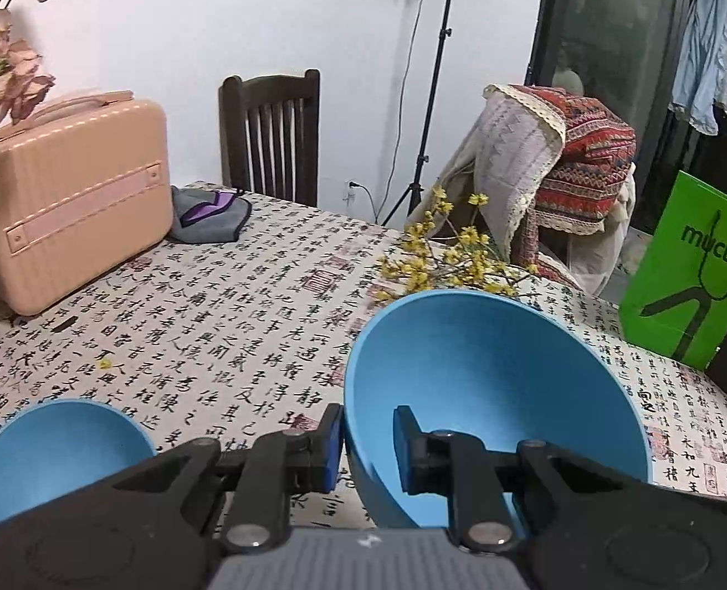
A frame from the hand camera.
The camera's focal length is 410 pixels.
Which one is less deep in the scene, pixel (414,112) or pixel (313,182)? pixel (313,182)
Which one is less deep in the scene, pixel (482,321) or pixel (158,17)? pixel (482,321)
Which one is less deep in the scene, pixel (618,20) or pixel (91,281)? pixel (91,281)
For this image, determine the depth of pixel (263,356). 17.9 inches
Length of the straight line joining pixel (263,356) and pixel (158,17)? 26.8 inches
